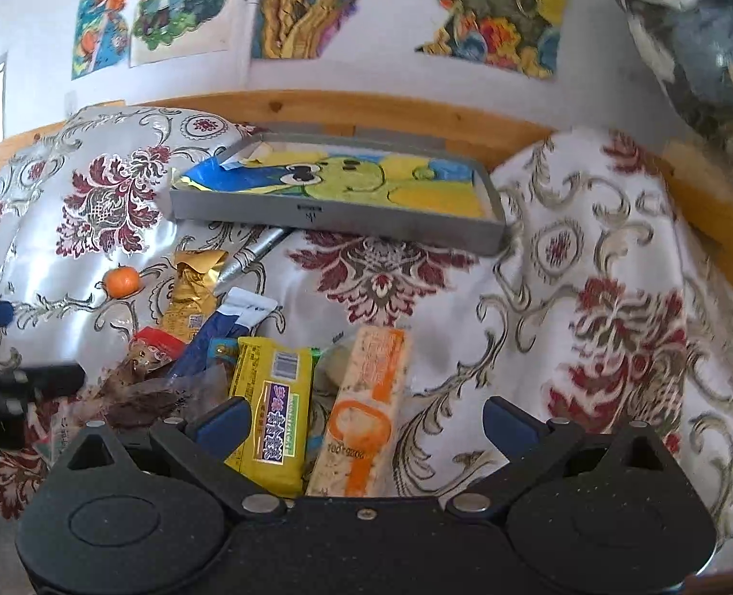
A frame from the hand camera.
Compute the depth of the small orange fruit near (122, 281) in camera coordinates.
0.294m
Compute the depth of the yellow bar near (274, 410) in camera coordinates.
0.202m
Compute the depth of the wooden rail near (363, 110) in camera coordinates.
0.497m
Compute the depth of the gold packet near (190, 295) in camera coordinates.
0.277m
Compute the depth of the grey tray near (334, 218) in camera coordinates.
0.330m
